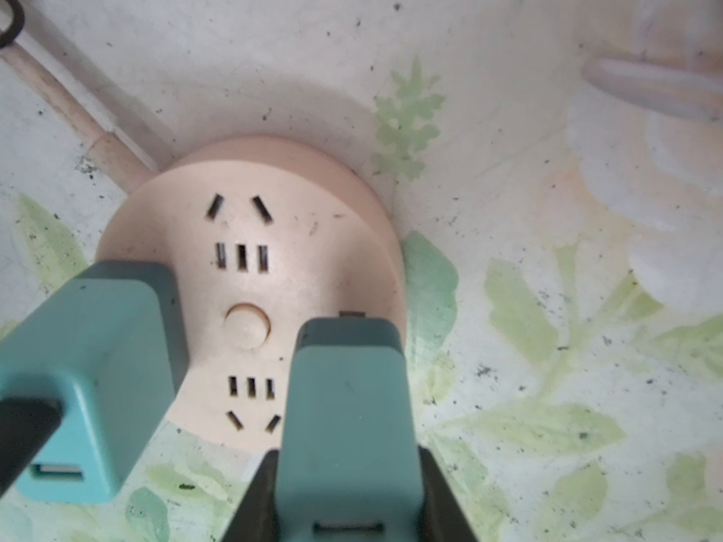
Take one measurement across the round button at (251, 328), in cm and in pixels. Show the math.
Actual span ≈ 1.4 cm
Opposite edges: (224, 319), (268, 334)
Span in pixels = √((268 − 224)² + (334 − 319)²) = 46 px
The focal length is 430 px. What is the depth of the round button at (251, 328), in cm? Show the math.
Distance = focal length × actual span ÷ span in pixels = 430 × 1.4 ÷ 46 = 13.1 cm
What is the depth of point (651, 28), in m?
0.121
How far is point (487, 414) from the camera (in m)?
0.176
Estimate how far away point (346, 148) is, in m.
0.140
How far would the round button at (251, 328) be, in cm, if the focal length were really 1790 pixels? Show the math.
Distance = focal length × actual span ÷ span in pixels = 1790 × 1.4 ÷ 46 = 54.5 cm
